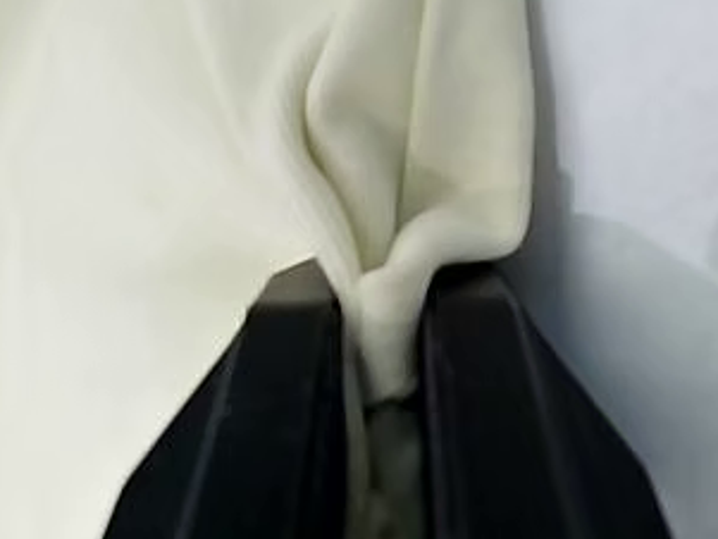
[request] Pixel (x=485, y=218) — depth in centimetres? Round it.
[reply] Around 8cm.
[request] Compare pixel (x=306, y=294) with pixel (x=337, y=10): which one is closer to the camera?
[reply] Pixel (x=306, y=294).
[request] Find the distance between the T-shirt at pixel (x=397, y=127) and the camera. Use centimetres. Round it.
[reply] Around 9cm.
[request] Is the gap between the camera and pixel (x=347, y=94) smaller than 5.4cm? Reply YES or NO.
[reply] NO.
[request] Any idea how far the T-shirt at pixel (x=397, y=127) is from pixel (x=673, y=10) in centimetres? Round it.
[reply] Around 3cm.
[request] Along the viewing direction, how far away is pixel (x=673, y=10) in centimetres? Round it.
[reply] Around 8cm.
